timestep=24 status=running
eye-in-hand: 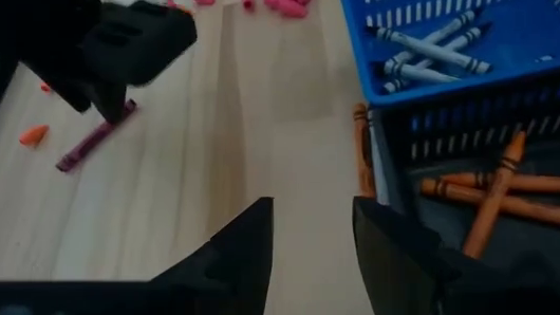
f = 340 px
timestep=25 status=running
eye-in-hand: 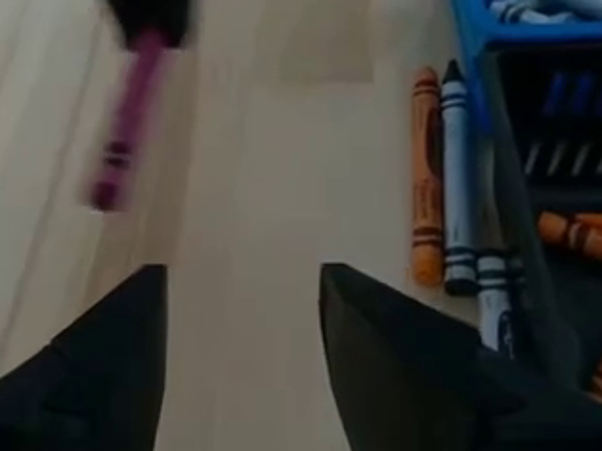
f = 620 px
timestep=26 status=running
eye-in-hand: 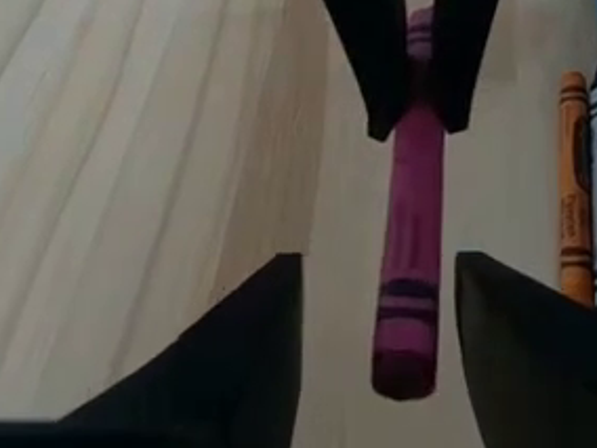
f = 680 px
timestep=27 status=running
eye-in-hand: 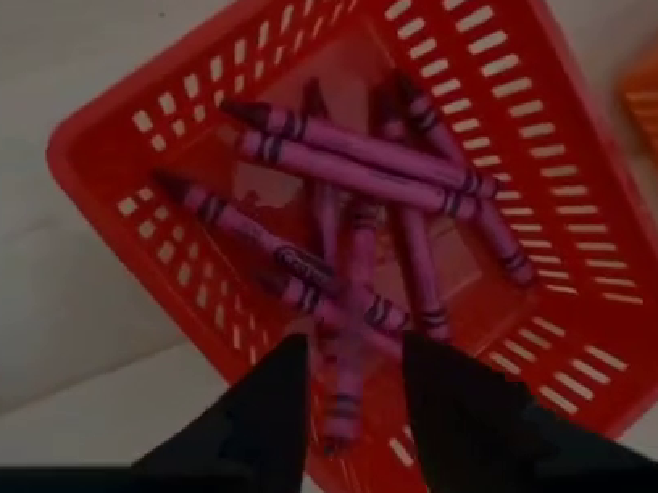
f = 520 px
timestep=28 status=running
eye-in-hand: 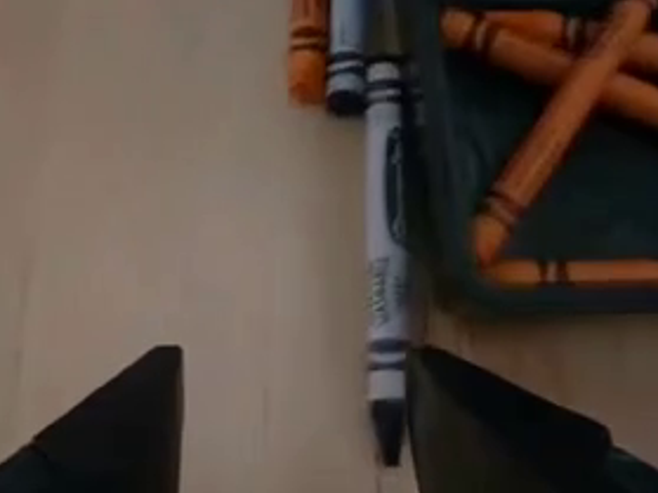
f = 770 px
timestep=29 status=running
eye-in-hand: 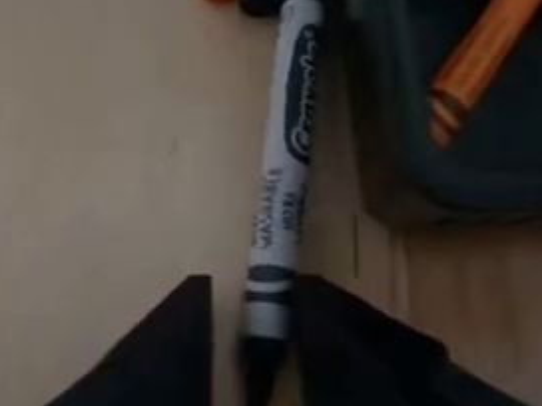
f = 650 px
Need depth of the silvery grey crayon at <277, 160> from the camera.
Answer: 11.4 centimeters
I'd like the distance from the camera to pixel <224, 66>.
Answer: 12.7 centimeters
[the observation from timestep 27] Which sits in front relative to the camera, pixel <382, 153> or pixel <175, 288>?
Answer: pixel <175, 288>
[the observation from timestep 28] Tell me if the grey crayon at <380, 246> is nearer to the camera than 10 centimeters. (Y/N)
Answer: N
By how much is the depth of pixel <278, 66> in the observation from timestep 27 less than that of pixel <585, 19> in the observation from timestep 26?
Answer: 7.7 centimeters
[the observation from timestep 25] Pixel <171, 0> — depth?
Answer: 13.8 centimeters
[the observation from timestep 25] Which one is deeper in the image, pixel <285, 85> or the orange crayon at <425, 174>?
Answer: pixel <285, 85>
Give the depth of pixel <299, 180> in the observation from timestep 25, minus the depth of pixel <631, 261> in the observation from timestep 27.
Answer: 5.9 centimeters
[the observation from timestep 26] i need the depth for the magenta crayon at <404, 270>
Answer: 9.1 centimeters
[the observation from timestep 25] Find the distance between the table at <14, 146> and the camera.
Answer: 22.5 centimeters
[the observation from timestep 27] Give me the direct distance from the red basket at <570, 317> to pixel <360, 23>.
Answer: 12.5 centimeters
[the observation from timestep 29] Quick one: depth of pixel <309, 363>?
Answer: 9.8 centimeters
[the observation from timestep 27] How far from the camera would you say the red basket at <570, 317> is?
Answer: 18.7 centimeters
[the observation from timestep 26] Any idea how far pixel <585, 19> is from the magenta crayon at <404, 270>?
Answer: 19.2 centimeters
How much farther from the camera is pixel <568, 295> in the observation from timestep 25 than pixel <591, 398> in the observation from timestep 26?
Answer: 12.4 centimeters
